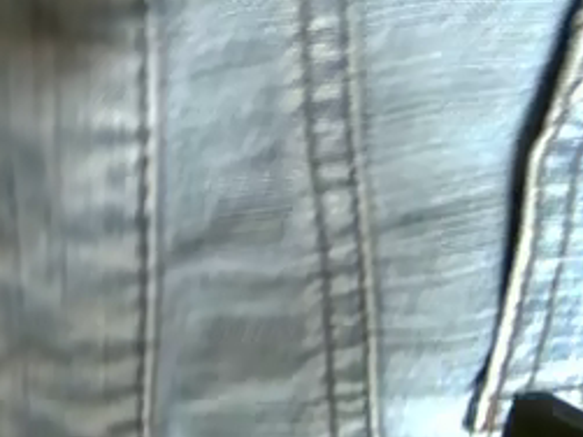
- How far is the spot at (x=347, y=1) from where the picture was taken? Roughly is fine.
- I'd estimate 139 millimetres.
- Depth estimate for the spot at (x=528, y=54), please. Roughly is fine.
- It's about 152 millimetres away.
- How far from the camera would you say the spot at (x=161, y=219) is? Roughly is fine.
- Its depth is about 152 millimetres.
- how far is the spot at (x=161, y=219) from the spot at (x=347, y=1) in real life
Roughly is fine.
- roughly 56 millimetres
- Which of these two is further from the camera: the spot at (x=398, y=117), the spot at (x=468, y=403)?
- I'd go with the spot at (x=468, y=403).
- What's the camera's distance to the spot at (x=567, y=226)? Roughly is fine.
- Around 176 millimetres.
- Compute the depth of the spot at (x=256, y=129) in camera coordinates. Roughly is fine.
- 147 millimetres, roughly.
